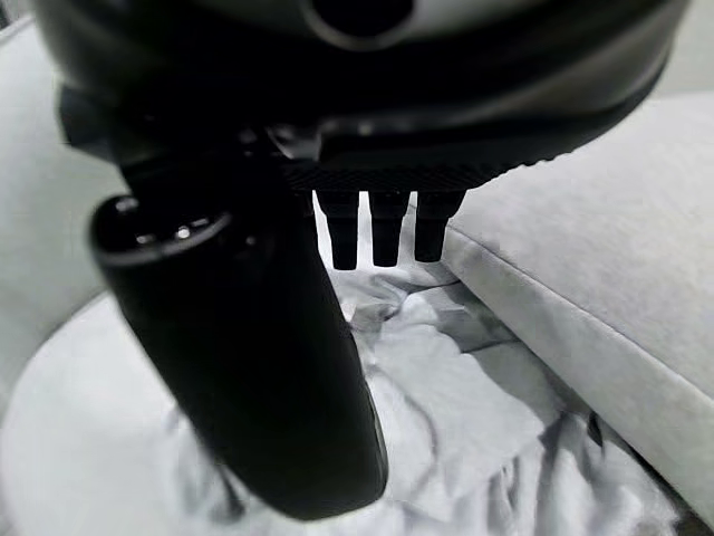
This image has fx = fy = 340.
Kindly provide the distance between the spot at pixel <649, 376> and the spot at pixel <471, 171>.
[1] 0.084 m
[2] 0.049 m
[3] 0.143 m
3
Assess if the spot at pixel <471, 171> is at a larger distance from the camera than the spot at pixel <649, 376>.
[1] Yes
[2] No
2
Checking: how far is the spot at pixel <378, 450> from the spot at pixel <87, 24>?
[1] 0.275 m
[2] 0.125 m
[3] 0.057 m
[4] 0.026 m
2
